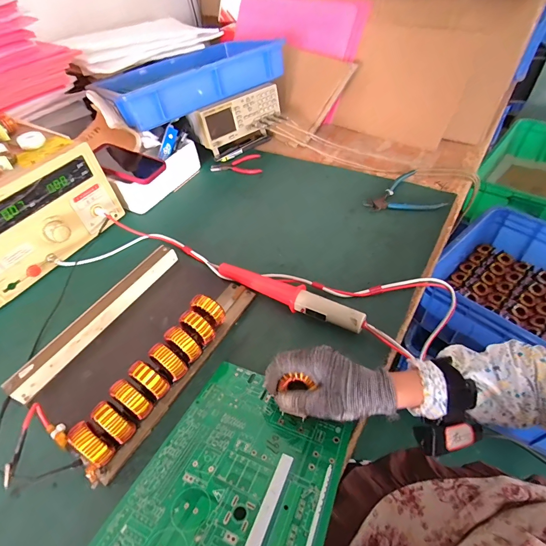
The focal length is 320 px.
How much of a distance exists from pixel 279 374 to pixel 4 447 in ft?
1.081

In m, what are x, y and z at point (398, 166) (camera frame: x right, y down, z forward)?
(0.278, -0.236, 0.719)

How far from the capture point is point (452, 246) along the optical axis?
896 millimetres

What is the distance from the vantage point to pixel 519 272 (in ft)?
3.085

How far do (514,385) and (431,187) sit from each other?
0.443m

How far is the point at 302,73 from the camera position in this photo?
0.822m

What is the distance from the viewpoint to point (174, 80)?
65.2 cm

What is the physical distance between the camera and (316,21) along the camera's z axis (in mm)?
867

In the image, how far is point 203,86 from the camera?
2.290 feet

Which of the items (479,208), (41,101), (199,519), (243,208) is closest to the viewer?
(199,519)

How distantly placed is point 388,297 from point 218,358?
26.7 cm

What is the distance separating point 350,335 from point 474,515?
24.3 cm

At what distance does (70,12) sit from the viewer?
1.225 metres

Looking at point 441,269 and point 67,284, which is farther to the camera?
point 441,269

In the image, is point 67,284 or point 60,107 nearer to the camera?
point 67,284

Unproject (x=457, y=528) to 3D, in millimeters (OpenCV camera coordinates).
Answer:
(213, 295, 374)

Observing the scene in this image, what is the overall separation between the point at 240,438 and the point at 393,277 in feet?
1.096

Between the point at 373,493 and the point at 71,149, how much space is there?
709 mm

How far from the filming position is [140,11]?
125.9 centimetres

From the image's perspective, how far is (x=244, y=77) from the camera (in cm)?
74.3

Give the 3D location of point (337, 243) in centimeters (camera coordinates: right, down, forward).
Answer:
(11.5, -5.2, 57.6)

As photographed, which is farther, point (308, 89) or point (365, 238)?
point (308, 89)

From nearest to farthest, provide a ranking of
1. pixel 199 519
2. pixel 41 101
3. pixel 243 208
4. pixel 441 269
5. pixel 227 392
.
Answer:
1. pixel 199 519
2. pixel 227 392
3. pixel 243 208
4. pixel 41 101
5. pixel 441 269
